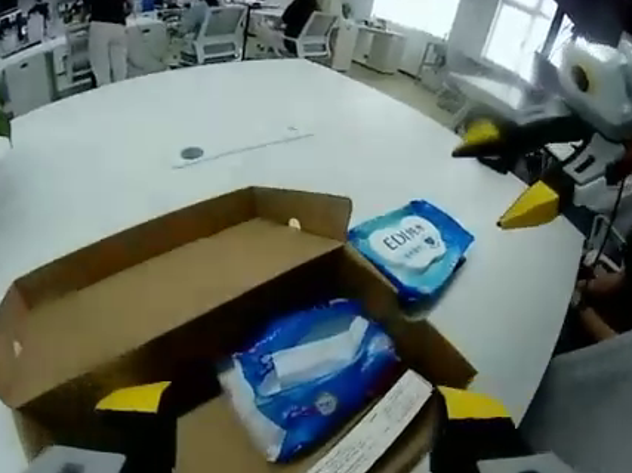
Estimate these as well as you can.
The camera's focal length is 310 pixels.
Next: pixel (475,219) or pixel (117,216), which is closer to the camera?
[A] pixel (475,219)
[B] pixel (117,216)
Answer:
B
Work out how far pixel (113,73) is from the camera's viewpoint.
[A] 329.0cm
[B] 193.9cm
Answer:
B
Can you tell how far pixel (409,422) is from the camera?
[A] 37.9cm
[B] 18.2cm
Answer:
B
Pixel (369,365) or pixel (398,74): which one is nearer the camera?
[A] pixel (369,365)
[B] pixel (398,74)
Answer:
A
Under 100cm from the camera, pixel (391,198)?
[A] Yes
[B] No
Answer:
A
